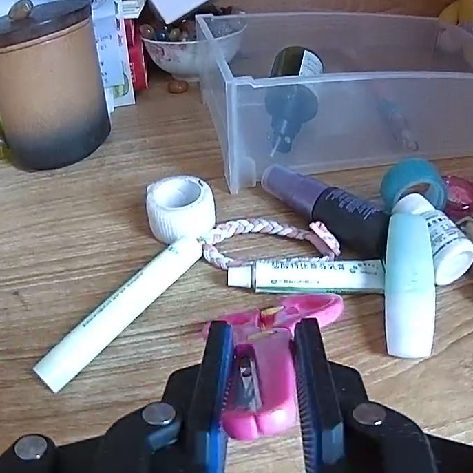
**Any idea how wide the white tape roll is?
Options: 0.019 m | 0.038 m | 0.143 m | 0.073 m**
0.038 m

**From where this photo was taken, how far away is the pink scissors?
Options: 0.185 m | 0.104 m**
0.104 m

